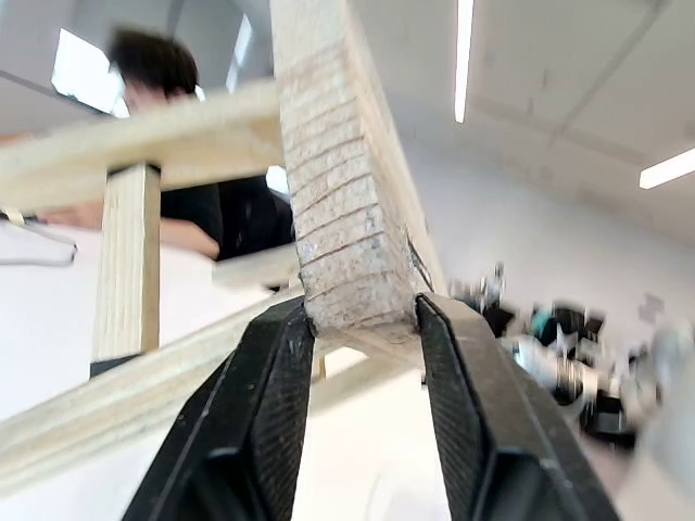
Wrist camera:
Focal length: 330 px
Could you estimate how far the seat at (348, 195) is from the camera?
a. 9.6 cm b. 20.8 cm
a. 9.6 cm
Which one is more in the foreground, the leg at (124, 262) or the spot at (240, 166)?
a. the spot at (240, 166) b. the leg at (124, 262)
b. the leg at (124, 262)
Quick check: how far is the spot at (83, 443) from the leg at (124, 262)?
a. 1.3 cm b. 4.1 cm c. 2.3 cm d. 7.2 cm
d. 7.2 cm
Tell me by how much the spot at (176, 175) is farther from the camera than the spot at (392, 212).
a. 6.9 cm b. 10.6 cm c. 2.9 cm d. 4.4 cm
a. 6.9 cm
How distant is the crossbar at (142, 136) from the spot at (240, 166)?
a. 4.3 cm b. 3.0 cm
a. 4.3 cm
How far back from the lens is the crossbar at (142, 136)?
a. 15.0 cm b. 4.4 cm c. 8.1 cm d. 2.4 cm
a. 15.0 cm
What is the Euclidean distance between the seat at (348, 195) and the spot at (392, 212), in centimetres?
1.6 cm
